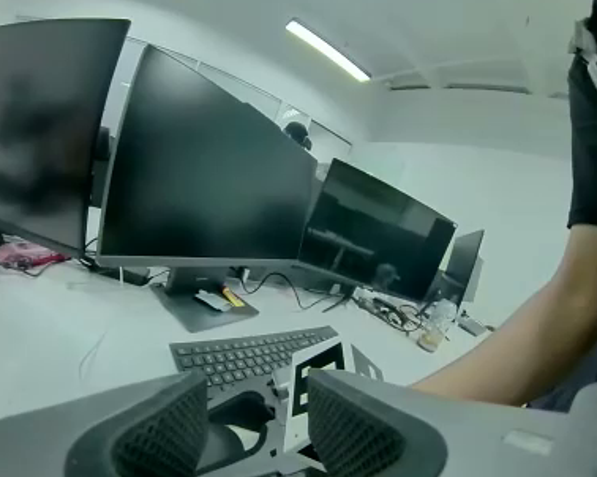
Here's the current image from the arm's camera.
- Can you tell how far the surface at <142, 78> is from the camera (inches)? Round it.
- Maybe 10 inches.
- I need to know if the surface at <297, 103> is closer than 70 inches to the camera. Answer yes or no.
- no
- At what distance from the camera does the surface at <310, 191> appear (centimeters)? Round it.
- It's roughly 70 centimeters from the lens.
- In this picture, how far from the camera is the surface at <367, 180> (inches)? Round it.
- Its depth is about 30 inches.
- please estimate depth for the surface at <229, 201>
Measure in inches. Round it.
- Looks like 17 inches.
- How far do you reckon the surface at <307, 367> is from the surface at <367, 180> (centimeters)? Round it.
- roughly 68 centimeters
